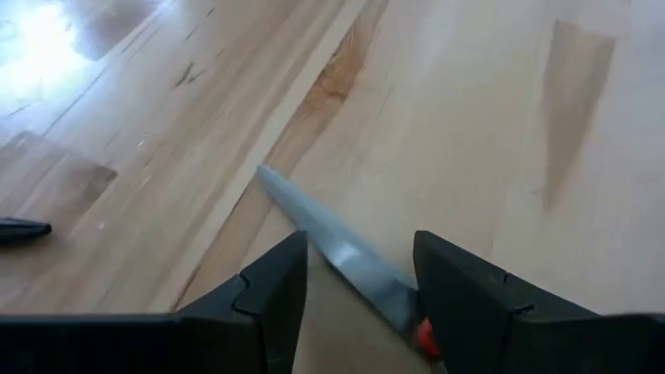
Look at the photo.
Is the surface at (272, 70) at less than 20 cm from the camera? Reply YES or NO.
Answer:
YES
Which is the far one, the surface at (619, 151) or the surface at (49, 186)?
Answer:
surface at (619, 151)
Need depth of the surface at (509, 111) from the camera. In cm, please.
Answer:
15.1
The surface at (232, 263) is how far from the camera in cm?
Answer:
11.2
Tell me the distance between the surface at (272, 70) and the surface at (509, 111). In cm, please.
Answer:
10.8
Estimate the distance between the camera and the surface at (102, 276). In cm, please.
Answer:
10.7
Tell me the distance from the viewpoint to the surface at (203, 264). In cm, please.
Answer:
11.1
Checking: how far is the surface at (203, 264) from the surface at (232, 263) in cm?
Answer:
0.9
